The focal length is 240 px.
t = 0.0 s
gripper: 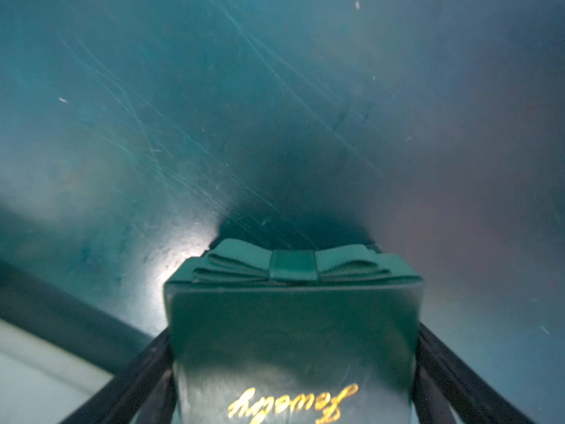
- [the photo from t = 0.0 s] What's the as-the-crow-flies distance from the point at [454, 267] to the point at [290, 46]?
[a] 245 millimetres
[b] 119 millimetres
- [b] 119 millimetres
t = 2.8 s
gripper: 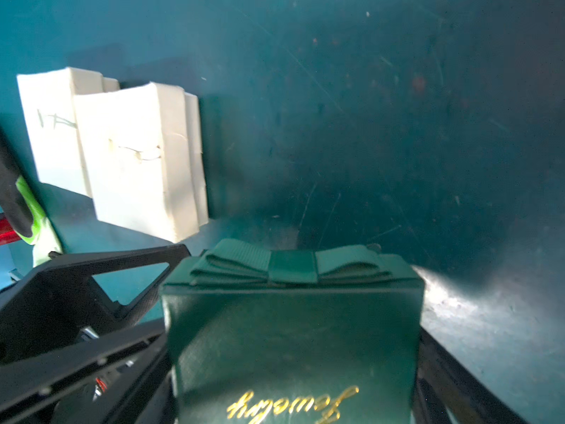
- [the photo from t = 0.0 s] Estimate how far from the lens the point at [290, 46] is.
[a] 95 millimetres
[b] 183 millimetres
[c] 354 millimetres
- [a] 95 millimetres
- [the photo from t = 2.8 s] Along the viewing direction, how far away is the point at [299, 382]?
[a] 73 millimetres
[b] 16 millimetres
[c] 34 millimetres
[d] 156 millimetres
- [a] 73 millimetres
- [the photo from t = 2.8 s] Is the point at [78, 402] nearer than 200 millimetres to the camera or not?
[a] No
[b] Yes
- [b] Yes
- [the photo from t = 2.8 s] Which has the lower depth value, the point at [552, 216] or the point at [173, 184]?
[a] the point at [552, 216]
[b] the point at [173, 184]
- [a] the point at [552, 216]
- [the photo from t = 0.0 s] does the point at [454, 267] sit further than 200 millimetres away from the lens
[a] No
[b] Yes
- [a] No
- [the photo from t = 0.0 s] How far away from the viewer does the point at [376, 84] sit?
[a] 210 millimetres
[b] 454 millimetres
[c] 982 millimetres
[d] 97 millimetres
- [d] 97 millimetres
